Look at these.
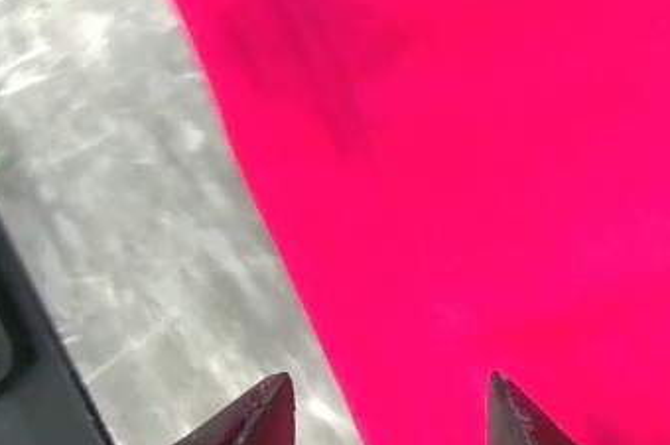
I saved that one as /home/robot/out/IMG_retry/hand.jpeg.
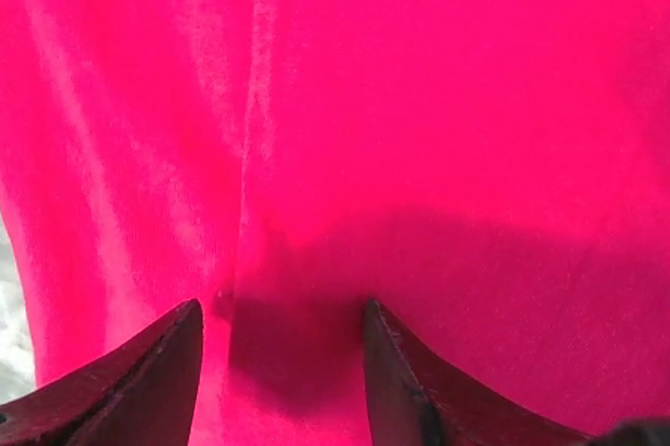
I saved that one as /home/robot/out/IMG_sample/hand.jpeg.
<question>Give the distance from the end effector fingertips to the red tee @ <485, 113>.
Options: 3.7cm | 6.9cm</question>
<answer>6.9cm</answer>
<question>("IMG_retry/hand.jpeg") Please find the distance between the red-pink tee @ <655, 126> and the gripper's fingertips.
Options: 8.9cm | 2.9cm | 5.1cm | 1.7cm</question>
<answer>8.9cm</answer>
